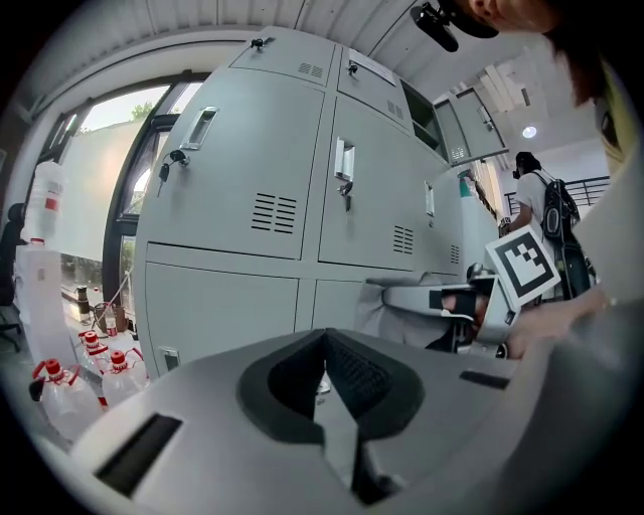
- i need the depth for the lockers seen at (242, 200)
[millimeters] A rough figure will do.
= 215
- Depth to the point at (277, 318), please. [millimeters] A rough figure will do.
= 233
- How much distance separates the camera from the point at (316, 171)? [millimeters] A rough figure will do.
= 259
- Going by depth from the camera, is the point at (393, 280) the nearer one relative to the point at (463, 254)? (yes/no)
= Yes
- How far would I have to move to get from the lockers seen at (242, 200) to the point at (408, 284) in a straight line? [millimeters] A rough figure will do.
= 273
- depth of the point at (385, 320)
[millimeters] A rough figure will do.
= 195
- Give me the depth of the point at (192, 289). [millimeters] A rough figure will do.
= 186
